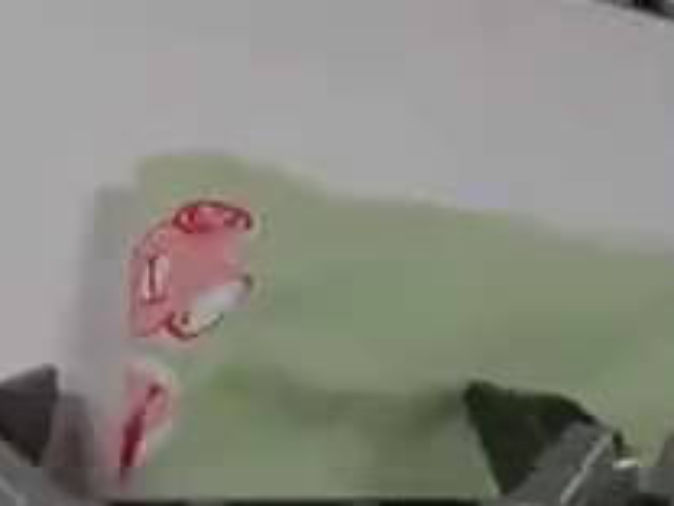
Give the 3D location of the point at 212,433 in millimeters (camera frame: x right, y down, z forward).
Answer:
(-28, 39, 236)

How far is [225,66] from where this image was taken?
1.217 feet

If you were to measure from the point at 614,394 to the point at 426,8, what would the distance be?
0.238 metres

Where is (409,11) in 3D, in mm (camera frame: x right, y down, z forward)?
(31, -107, 471)

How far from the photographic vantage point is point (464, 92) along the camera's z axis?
1.391ft

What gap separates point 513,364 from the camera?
29.0 centimetres

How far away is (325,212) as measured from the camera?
318 millimetres

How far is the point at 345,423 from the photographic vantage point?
0.252 m

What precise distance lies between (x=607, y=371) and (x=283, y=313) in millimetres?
92

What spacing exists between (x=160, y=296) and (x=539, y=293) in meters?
0.115

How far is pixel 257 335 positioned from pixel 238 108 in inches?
4.40

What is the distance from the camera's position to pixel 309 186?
32.8 cm

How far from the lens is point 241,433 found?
0.783ft

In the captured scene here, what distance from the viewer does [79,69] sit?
1.101ft
